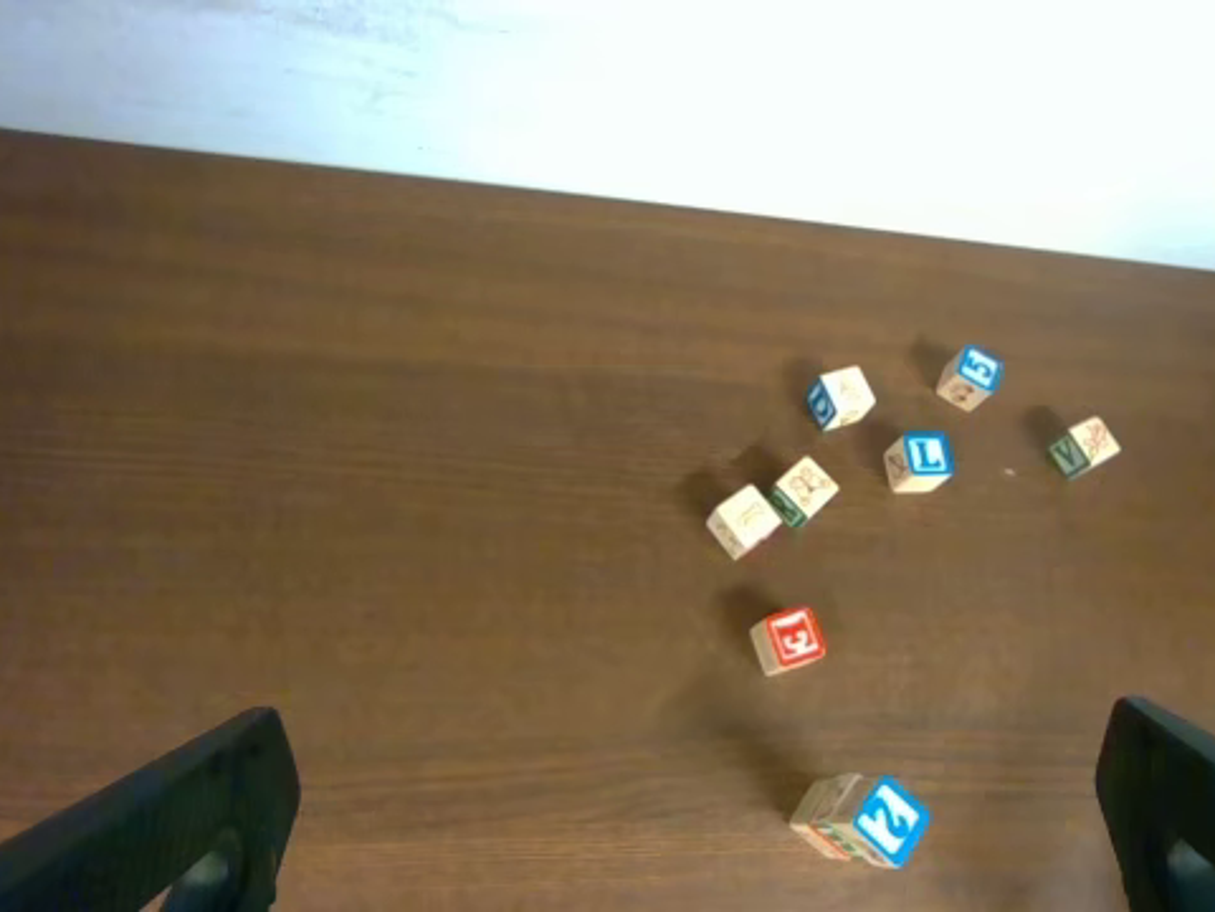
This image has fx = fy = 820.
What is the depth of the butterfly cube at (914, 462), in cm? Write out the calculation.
Real size ≈ 4.4 cm
Edges: (884, 462), (953, 462)
Size in pixels = 953 − 884 = 69 px
Distance from the camera = focal length × real size / size in pixels = 820 × 4.4 / 69 = 52.3 cm
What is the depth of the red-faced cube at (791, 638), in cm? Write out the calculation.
Real size ≈ 3.8 cm
Edges: (755, 650), (818, 630)
Size in pixels = √((818 − 755)² + (650 − 630)²) = 66 px
Distance from the camera = focal length × real size / size in pixels = 820 × 3.8 / 66 = 47.2 cm
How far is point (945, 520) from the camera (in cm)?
56.2
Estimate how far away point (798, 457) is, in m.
0.56
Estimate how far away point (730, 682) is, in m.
0.49
